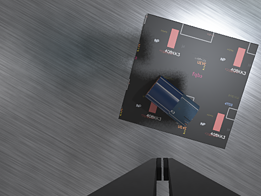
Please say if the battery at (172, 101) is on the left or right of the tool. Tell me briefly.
The battery at (172, 101)? right.
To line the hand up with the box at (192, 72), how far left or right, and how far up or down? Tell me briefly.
3.9 centimetres right and 3.9 centimetres up, roughly.
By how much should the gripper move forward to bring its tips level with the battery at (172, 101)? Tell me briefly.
Approx. 19.7 centimetres.
